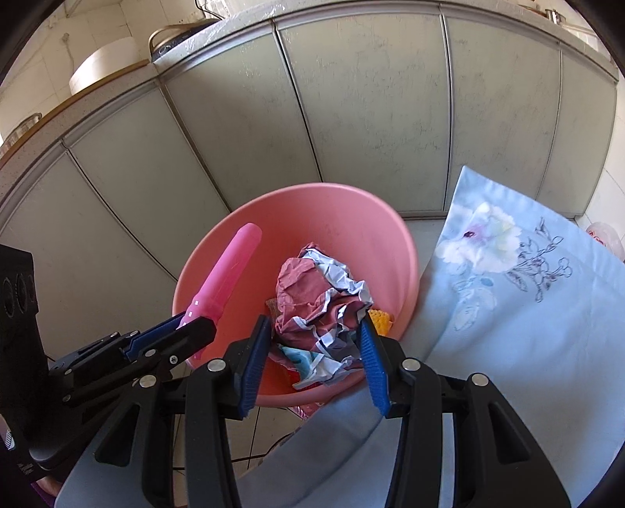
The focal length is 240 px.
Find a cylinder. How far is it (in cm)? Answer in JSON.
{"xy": [231, 273], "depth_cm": 16.7}
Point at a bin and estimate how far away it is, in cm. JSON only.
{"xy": [351, 218], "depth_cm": 25.6}
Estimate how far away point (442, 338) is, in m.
0.130
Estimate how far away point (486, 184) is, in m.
0.191
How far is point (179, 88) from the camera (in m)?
0.487
